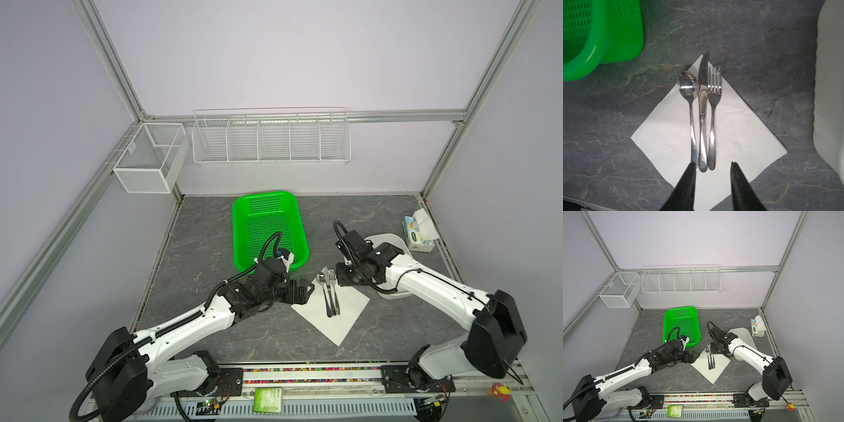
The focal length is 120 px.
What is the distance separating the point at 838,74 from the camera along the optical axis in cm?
10.8

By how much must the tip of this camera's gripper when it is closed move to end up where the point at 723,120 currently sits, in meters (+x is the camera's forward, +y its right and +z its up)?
(0.099, 0.028, 0.024)

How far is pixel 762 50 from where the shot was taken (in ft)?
0.546

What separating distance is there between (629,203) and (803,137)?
1.183ft

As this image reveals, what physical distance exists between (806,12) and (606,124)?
38.2cm

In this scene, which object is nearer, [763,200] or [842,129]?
[842,129]

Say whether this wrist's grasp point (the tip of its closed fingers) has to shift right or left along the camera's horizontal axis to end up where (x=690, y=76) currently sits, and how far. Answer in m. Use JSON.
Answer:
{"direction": "left", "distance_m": 0.027}

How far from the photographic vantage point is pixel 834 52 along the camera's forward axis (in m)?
0.114

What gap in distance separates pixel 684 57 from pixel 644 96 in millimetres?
101

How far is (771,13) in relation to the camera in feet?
0.513

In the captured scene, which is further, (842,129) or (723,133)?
(723,133)

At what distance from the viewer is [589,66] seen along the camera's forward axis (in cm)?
12.2

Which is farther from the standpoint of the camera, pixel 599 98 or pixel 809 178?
pixel 599 98

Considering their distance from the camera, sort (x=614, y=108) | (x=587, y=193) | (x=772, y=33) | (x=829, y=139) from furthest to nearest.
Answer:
(x=587, y=193) → (x=614, y=108) → (x=772, y=33) → (x=829, y=139)

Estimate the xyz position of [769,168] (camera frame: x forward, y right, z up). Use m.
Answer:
(0.193, 0.112, -0.098)

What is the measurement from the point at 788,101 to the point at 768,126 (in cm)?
4.7

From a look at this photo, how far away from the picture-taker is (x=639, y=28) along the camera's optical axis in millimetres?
183

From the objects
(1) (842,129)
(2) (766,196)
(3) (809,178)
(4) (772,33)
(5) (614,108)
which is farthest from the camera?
(5) (614,108)

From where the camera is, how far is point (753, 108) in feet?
0.599

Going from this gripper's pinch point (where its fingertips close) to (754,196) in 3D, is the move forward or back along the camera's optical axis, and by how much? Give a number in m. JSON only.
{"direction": "back", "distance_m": 0.034}

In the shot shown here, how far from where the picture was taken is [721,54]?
0.181 meters

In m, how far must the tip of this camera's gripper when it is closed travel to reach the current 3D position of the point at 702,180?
0.152

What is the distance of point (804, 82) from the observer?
0.160 m

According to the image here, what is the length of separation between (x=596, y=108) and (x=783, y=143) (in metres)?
0.351

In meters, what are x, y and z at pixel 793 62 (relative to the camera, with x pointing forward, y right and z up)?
(0.160, 0.130, 0.058)

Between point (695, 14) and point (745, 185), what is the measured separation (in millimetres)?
211

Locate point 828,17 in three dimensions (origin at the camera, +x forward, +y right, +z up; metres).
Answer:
(0.121, 0.143, 0.095)
